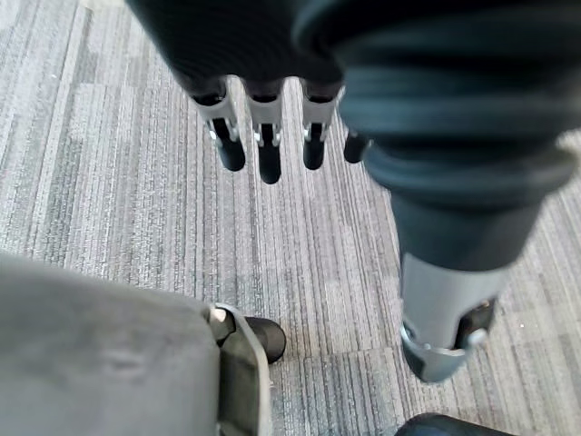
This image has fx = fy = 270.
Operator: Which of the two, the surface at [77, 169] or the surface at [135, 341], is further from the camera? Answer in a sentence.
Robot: Of the surface at [77, 169] and the surface at [135, 341], the one farther from the camera is the surface at [77, 169].
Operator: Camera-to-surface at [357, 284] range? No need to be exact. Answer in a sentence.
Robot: The camera sees the surface at [357, 284] at a depth of 45 centimetres.
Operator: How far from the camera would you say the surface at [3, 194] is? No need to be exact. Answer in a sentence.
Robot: The camera is separated from the surface at [3, 194] by 38 centimetres.
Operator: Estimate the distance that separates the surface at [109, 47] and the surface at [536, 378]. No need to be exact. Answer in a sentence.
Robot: Measured in 3D, the distance from the surface at [109, 47] to the surface at [536, 378] is 95 centimetres.
